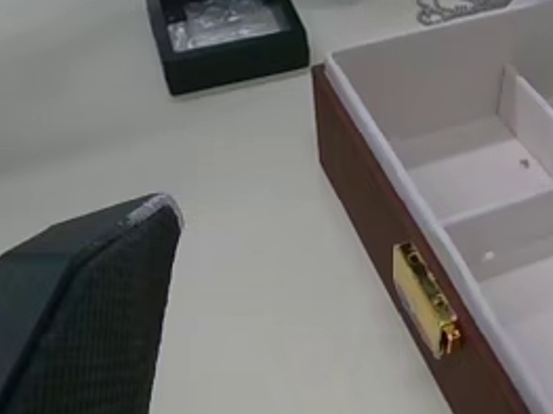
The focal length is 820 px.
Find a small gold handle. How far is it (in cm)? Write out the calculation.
Location: (429, 312)
Edges: (394, 249), (452, 349)
Size in the image = √((452 - 394)² + (349 - 249)²) = 116 px
Physical size ≈ 3.5 cm
Distance = focal length · physical size / size in the image = 820 · 3.5 / 116 = 24.7 cm
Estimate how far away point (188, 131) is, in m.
0.362
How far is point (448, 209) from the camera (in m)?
0.316
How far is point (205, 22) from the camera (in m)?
0.409
